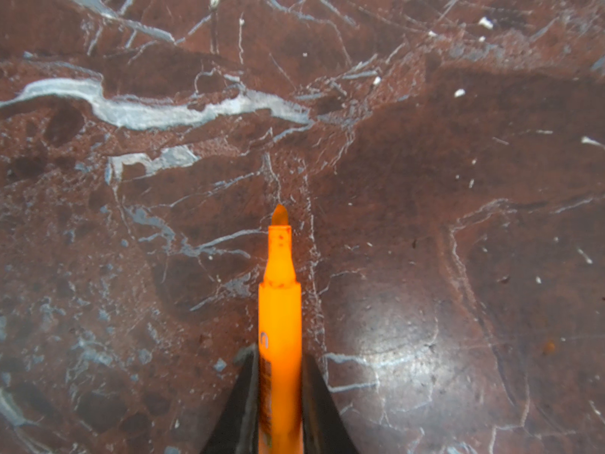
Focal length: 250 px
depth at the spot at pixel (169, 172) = 9.5 centimetres.
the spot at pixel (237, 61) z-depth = 9.6 centimetres.
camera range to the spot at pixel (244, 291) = 9.6 centimetres.
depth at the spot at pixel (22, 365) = 9.2 centimetres.
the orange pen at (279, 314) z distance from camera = 8.3 centimetres.
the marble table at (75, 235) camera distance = 9.3 centimetres.
